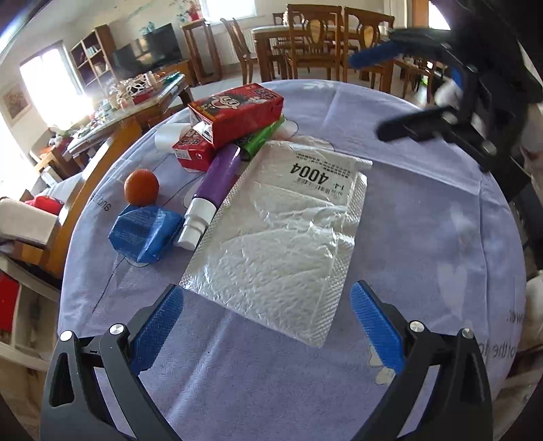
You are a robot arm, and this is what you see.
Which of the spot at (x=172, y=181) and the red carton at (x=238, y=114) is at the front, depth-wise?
the red carton at (x=238, y=114)
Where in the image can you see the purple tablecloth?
(x=424, y=237)
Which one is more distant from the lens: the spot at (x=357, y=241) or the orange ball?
the orange ball
